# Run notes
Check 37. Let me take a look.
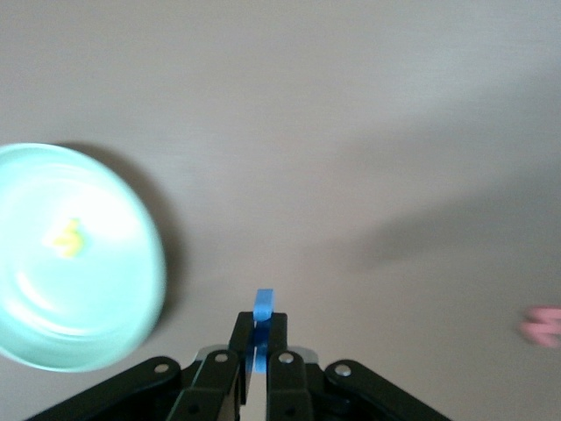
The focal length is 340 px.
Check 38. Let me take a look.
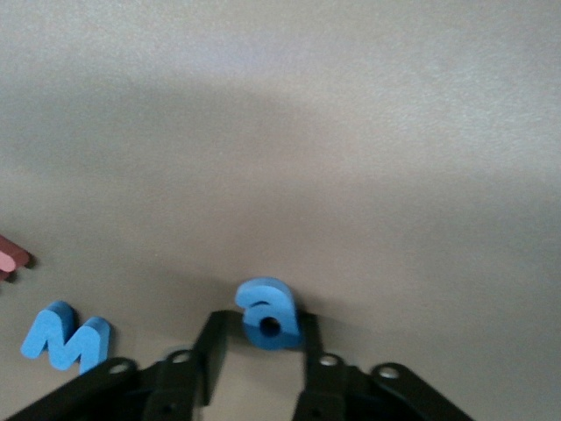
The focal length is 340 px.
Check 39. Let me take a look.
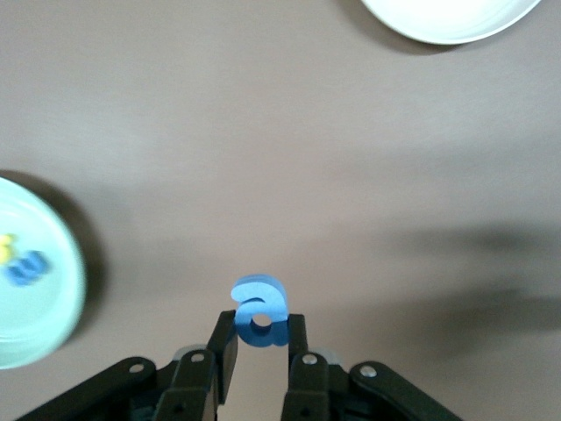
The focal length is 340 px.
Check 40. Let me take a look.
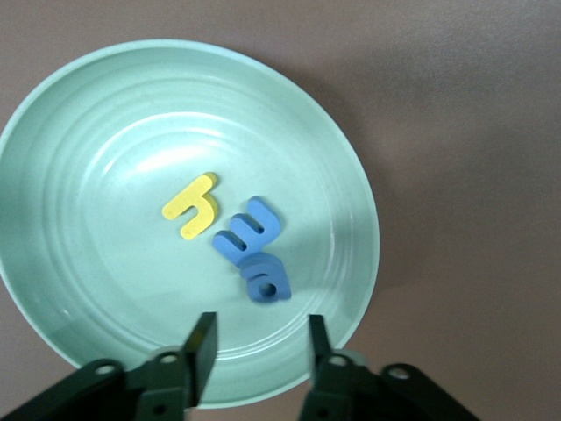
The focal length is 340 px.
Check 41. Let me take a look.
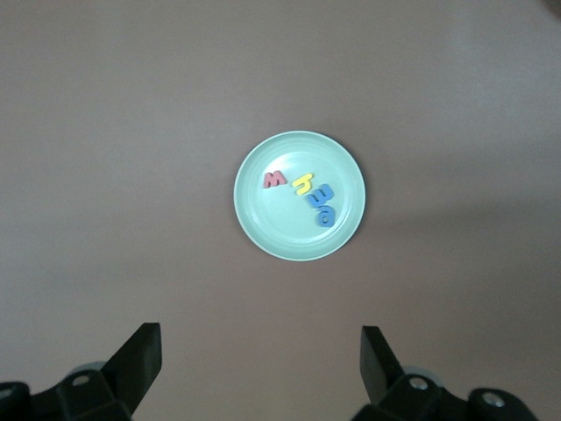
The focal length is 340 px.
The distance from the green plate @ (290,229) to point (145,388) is 42.2 cm.
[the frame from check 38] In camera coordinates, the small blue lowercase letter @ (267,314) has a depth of 14.5 cm.
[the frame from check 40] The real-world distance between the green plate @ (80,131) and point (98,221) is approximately 5.1 cm.
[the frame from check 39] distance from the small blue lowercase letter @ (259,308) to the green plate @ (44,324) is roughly 32.0 cm
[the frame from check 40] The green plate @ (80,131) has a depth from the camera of 17.4 cm.
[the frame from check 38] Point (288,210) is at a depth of 13.9 cm.
